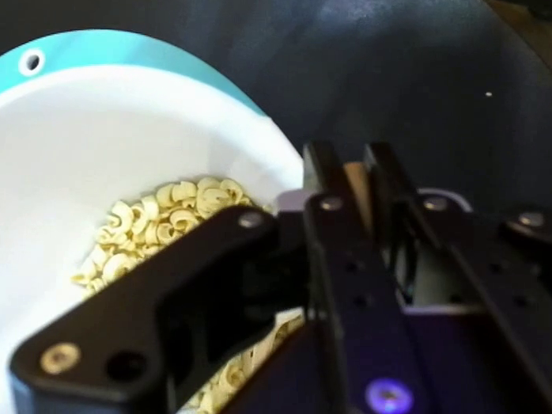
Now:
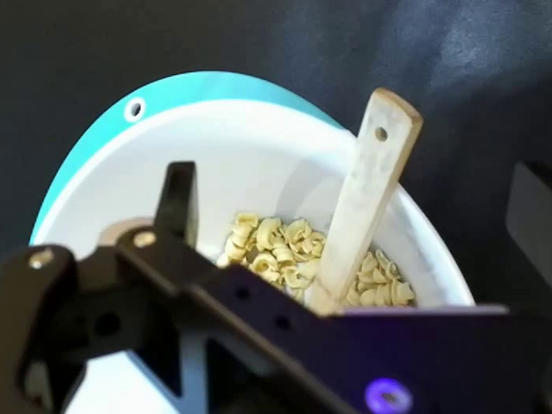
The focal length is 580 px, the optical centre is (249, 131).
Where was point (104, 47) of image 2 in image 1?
out of view
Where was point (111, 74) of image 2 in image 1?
out of view
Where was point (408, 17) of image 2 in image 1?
out of view
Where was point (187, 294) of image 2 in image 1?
on the gripper
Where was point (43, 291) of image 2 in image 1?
on the gripper
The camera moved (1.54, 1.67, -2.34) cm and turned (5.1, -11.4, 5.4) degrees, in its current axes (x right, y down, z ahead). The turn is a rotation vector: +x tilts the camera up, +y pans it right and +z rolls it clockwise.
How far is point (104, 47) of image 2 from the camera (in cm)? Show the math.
Match in image 1: out of view, so can't triangulate
Depth by eye ≈ 59.6 cm
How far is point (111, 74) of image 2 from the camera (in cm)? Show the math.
Match in image 1: out of view, so can't triangulate
Depth by eye ≈ 58.8 cm
